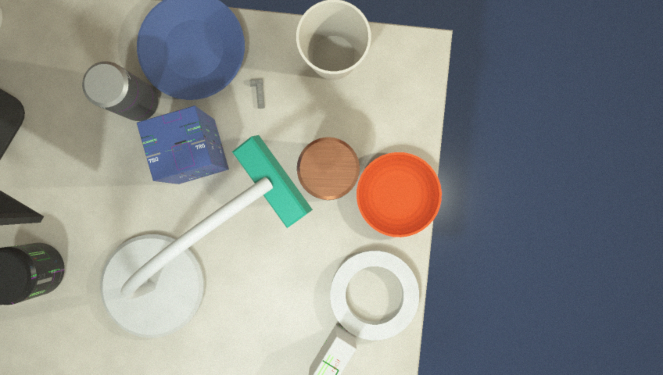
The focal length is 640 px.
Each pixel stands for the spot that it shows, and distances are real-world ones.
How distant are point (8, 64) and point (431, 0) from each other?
3.940ft

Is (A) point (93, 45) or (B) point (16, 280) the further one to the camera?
(A) point (93, 45)

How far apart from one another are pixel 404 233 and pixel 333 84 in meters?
0.221

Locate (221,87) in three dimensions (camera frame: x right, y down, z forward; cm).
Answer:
(-14.4, -13.2, 84.6)

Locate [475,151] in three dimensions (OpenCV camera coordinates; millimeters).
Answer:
(394, -97, 1763)

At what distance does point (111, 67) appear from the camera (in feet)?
2.406

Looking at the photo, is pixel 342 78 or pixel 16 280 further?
pixel 342 78

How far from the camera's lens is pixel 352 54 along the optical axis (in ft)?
2.834

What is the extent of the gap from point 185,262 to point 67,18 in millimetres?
367

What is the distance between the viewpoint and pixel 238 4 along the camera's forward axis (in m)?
1.775

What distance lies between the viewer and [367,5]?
5.818 feet

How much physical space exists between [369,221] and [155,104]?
32.1 cm

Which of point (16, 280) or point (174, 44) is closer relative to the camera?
point (16, 280)

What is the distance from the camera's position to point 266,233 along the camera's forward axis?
86.2cm

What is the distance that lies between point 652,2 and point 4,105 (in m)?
1.652

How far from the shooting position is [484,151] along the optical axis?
5.784ft

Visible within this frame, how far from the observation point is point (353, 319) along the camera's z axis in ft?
2.740

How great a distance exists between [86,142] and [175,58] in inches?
6.47

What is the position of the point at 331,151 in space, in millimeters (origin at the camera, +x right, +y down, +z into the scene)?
(0, -42, 754)

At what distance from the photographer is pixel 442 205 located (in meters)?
1.760

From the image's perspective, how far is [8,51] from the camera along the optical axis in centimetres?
86.9
